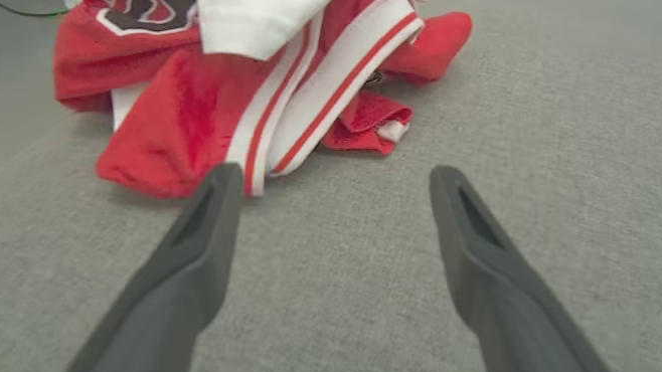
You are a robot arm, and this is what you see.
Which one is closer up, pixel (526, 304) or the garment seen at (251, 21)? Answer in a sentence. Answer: It looks like pixel (526, 304) is nearer.
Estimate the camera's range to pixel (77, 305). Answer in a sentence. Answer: It's 18.9 cm away.
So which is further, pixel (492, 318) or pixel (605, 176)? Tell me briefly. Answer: pixel (605, 176)
